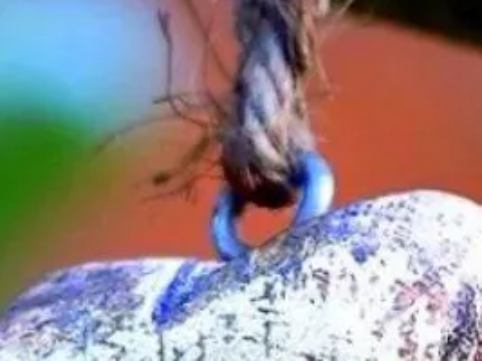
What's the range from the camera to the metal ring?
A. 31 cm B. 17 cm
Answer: A. 31 cm
